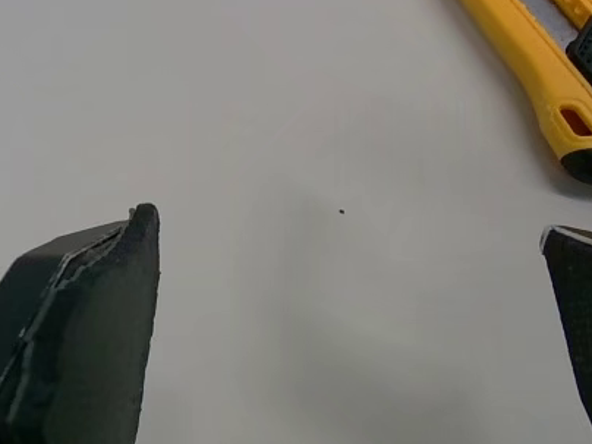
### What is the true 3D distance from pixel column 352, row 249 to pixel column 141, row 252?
2.9 inches

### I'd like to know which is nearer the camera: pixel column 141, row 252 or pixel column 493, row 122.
pixel column 141, row 252

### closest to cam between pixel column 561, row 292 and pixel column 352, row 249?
pixel column 561, row 292

